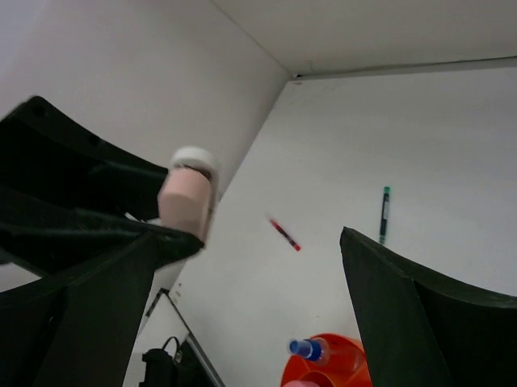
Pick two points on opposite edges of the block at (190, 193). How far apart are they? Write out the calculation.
True span ~ 4.4 cm
Opposite edges: (178, 229), (205, 150)
Span in the image = sqrt((205 - 178)**2 + (229 - 150)**2) = 83 px
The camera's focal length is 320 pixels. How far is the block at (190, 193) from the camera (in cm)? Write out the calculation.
Distance = focal length * true span / span in the image = 320 * 4.4 / 83 = 17.0 cm
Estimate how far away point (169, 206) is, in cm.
16.1
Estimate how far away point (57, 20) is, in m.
0.66
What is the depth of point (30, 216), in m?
0.15
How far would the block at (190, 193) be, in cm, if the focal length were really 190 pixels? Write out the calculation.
Distance = focal length * true span / span in the image = 190 * 4.4 / 83 = 10.1 cm
